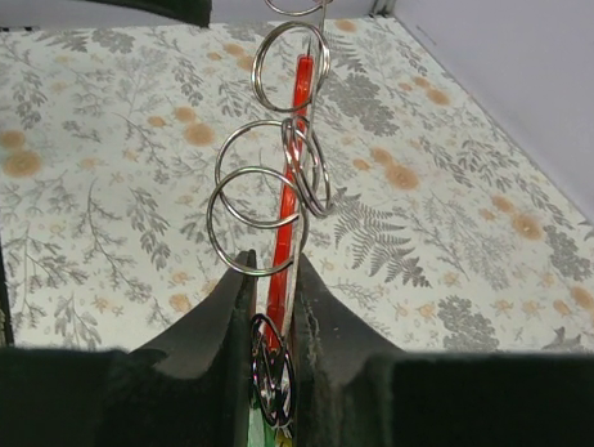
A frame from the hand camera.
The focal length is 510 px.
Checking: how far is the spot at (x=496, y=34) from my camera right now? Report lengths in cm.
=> 78.4 centimetres.
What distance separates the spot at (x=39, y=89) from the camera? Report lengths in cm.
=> 59.3 centimetres.
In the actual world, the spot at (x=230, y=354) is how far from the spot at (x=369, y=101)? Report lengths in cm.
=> 70.8 centimetres.
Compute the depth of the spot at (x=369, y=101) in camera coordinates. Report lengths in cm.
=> 74.8 centimetres.
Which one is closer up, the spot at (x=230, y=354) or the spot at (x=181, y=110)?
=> The spot at (x=230, y=354).
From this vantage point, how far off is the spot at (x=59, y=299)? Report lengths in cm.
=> 44.0 centimetres.
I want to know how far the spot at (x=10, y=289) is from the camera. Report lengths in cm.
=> 43.4 centimetres.
